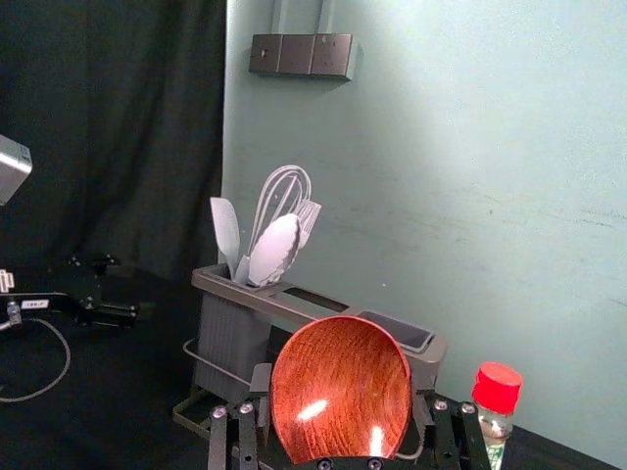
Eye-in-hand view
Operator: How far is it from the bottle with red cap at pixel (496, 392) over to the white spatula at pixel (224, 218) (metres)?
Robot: I'd say 0.28 m.
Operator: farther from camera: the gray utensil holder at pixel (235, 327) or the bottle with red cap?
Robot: The gray utensil holder is deeper.
